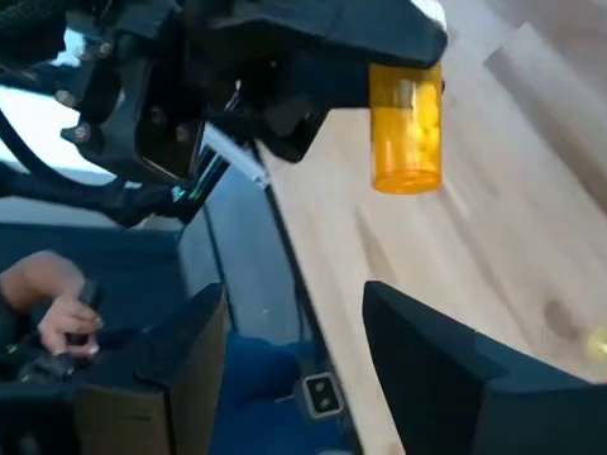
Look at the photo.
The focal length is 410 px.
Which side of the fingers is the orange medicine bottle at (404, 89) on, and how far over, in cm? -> Right by 3.1 centimetres
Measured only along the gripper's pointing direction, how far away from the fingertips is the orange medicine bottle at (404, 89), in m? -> 0.030 metres
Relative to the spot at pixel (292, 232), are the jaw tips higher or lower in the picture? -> Lower
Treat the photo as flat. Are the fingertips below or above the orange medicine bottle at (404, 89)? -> Below
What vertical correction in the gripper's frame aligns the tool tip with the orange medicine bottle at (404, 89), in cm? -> Up by 5.2 centimetres
